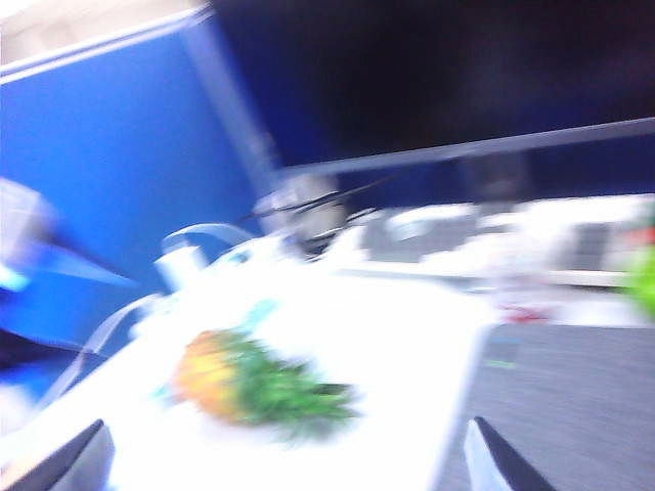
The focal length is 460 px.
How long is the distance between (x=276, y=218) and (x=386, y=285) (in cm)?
38.7

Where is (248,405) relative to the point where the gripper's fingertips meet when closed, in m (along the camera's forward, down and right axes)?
(0.396, 0.133, -0.081)

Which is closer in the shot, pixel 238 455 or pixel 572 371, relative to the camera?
pixel 572 371

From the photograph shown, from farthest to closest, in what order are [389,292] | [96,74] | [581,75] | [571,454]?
1. [96,74]
2. [389,292]
3. [581,75]
4. [571,454]

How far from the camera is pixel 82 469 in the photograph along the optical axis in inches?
3.16

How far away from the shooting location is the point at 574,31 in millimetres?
443

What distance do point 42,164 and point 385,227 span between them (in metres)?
0.53

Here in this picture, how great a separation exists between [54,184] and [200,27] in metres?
0.43

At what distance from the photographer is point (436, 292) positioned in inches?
25.20

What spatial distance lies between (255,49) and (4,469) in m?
0.97

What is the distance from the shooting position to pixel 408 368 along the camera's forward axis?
0.53m

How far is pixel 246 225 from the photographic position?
39.75 inches

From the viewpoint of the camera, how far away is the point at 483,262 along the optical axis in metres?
0.60

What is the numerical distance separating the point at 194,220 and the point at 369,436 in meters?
0.59

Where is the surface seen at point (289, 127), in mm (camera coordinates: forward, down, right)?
(694, -174, -66)

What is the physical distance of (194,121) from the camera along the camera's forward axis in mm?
911

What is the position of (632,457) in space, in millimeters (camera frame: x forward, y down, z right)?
(338, 156, 218)

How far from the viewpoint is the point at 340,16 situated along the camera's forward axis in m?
0.56

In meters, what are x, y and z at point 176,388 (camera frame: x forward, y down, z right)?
(0.537, 0.166, -0.180)

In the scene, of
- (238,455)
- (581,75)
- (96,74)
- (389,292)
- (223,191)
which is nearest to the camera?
(581,75)

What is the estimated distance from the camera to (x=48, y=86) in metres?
0.70

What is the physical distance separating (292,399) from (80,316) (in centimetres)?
46.4

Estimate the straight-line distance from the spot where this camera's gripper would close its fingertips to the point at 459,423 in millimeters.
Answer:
365

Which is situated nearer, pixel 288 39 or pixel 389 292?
pixel 288 39

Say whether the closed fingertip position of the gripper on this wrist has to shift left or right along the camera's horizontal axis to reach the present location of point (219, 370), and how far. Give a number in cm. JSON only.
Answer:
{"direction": "left", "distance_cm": 11.2}

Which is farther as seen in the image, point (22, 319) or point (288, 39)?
point (22, 319)

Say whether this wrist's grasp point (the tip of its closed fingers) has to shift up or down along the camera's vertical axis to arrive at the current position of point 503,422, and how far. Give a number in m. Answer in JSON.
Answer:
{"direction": "down", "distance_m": 0.117}
